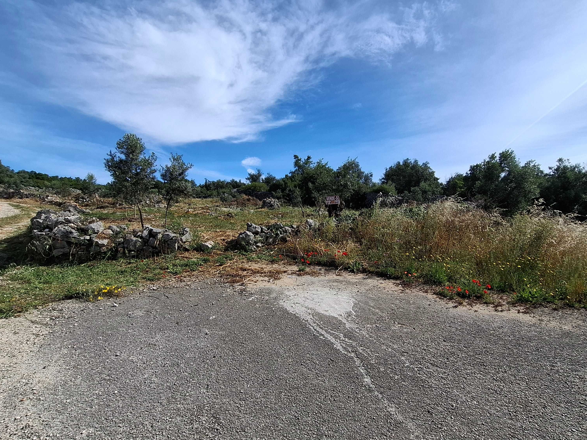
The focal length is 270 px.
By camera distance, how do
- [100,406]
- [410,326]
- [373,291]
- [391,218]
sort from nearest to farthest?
[100,406] → [410,326] → [373,291] → [391,218]

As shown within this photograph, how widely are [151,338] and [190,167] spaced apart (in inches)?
333

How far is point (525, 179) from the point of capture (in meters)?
20.5

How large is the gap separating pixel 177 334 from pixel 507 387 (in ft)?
11.9

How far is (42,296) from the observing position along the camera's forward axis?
5089mm

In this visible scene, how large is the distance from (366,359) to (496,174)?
26.8 m

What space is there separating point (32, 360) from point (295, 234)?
6695 millimetres

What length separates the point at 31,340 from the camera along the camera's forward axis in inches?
142

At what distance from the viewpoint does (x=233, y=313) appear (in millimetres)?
4130

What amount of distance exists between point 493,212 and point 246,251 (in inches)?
303

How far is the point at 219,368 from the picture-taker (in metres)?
2.77

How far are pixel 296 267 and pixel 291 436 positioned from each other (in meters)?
4.74

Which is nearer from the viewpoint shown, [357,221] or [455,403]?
[455,403]

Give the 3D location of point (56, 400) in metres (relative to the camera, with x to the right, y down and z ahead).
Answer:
(-1.99, 1.54, 2.50)

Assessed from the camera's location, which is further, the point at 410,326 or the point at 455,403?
the point at 410,326

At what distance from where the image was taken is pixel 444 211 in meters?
6.87

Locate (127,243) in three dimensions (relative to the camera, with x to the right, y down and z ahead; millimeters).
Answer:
(-4371, 649, 7688)

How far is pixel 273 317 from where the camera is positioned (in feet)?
12.8

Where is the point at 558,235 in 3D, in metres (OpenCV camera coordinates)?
(5.53, 0.33, 4.92)

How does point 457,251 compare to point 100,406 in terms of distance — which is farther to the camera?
point 457,251

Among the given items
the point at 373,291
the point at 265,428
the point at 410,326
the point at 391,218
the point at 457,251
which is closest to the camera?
the point at 265,428

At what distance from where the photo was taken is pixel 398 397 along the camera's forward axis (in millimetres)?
2184

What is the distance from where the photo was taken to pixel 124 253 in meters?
7.76
